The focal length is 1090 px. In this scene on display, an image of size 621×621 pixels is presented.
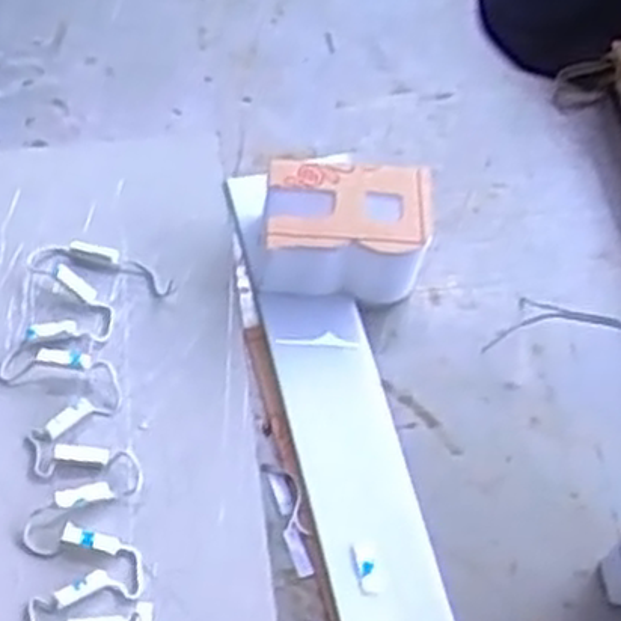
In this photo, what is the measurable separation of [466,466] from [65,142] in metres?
0.295

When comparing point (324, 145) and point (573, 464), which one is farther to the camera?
point (324, 145)

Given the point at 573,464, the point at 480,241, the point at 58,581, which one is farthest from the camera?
the point at 480,241

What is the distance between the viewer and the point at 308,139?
63.7 centimetres

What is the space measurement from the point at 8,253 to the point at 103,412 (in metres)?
0.110

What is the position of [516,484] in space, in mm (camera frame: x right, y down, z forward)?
(98, 85, 539)

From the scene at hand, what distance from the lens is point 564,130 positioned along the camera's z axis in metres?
0.672

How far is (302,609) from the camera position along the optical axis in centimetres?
49.1

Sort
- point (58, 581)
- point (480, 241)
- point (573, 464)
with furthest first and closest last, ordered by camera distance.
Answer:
point (480, 241) > point (573, 464) > point (58, 581)

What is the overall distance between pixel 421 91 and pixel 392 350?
0.179 metres

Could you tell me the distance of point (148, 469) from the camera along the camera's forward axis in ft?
1.700

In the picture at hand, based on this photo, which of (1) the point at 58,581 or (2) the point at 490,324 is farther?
(2) the point at 490,324

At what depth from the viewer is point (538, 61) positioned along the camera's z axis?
2.249 feet

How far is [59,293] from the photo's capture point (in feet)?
1.875

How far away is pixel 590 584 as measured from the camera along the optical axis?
1.665 feet

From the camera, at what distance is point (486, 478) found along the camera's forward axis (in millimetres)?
537

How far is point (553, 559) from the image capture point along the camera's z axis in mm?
515

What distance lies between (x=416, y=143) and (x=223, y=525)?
0.258m

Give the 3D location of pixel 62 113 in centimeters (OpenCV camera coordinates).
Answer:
(-14.7, -11.6, 64.9)

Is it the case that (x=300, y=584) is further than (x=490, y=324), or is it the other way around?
(x=490, y=324)

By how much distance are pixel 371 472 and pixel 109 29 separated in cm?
33.5

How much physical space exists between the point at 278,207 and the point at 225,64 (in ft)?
0.498

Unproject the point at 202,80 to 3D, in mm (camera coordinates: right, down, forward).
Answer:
(-67, -137, 678)
